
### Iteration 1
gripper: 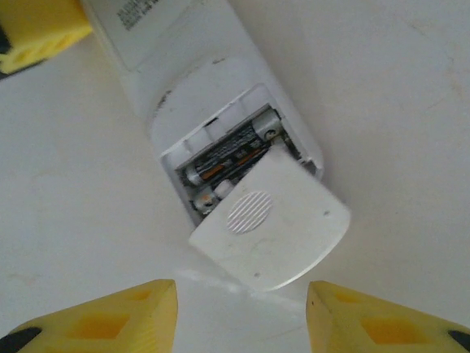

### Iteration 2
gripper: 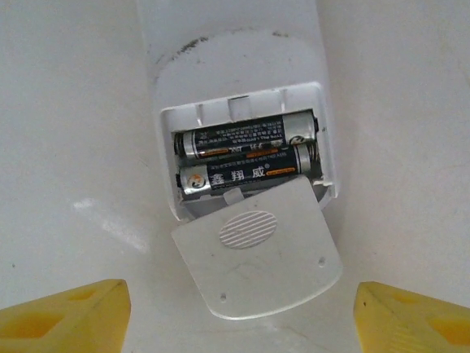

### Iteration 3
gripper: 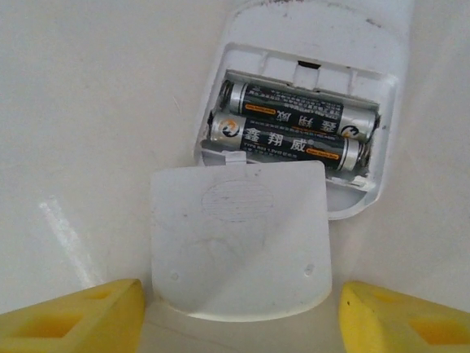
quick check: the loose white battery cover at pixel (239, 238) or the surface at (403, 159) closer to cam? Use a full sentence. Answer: For the loose white battery cover at pixel (239, 238) versus the surface at (403, 159), closer to the camera is the loose white battery cover at pixel (239, 238).
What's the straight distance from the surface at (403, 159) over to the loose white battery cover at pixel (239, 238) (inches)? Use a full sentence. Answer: In the real scene, the surface at (403, 159) and the loose white battery cover at pixel (239, 238) are separated by 2.4 inches, point to point.
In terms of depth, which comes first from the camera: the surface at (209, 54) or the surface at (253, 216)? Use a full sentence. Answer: When the surface at (209, 54) and the surface at (253, 216) are compared by distance to the camera, the closer is the surface at (253, 216).
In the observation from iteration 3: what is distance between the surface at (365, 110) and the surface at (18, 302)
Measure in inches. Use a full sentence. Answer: The surface at (365, 110) and the surface at (18, 302) sit about 4.6 inches from each other.
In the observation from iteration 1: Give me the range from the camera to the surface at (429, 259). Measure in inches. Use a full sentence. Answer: The range from the camera to the surface at (429, 259) is 4.4 inches.
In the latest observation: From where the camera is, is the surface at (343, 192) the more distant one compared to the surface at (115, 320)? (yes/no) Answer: Yes.
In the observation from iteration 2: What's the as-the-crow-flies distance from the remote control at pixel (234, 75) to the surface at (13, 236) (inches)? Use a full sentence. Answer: The actual distance between the remote control at pixel (234, 75) and the surface at (13, 236) is close to 4.3 inches.
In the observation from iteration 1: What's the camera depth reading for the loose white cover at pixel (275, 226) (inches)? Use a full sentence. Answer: The camera is separated from the loose white cover at pixel (275, 226) by 4.2 inches.
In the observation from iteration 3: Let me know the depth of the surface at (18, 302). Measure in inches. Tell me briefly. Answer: The surface at (18, 302) sits 3.8 inches from the camera.
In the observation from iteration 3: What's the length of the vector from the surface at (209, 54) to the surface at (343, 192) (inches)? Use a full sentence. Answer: As the crow flies, the surface at (209, 54) to the surface at (343, 192) is 2.6 inches.
